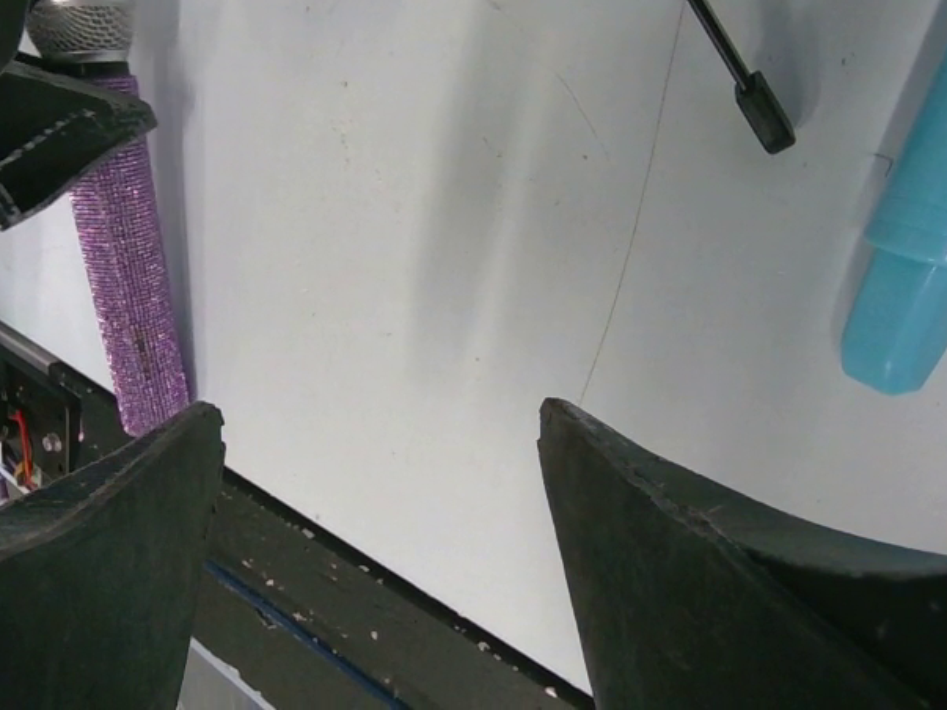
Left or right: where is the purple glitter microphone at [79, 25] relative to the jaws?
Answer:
left
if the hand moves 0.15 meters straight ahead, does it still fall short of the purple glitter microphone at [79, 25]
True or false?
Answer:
true
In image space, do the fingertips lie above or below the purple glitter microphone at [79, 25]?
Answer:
below
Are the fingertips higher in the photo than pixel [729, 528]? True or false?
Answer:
true
